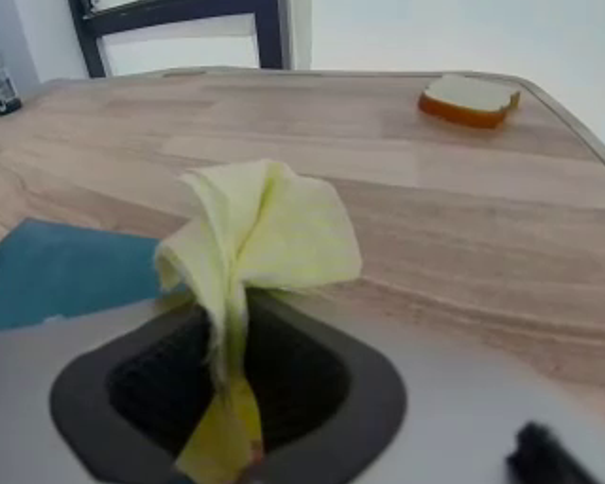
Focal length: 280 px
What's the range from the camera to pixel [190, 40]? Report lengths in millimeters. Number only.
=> 783
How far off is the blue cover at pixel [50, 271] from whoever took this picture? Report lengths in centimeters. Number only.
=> 14.3
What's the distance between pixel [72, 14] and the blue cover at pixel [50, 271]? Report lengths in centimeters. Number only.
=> 136.5
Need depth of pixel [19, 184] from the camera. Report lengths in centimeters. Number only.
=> 22.0
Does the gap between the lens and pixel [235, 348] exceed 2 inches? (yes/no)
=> yes
